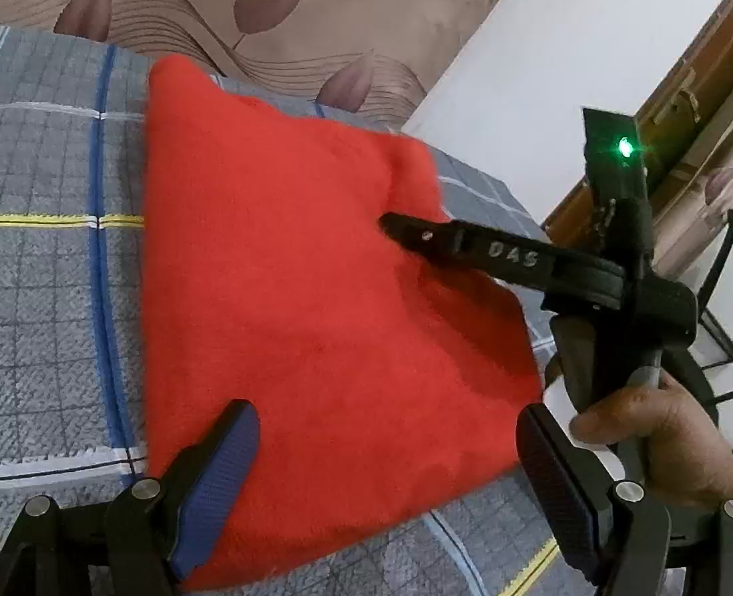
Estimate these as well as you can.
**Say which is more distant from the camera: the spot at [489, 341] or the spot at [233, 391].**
the spot at [489, 341]

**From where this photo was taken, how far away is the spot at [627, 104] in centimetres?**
62.7cm

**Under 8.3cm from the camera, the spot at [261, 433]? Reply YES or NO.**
NO

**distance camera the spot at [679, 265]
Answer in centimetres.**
109.6cm

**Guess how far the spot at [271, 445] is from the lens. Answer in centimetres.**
12.2cm

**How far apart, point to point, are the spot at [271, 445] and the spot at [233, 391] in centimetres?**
2.1cm

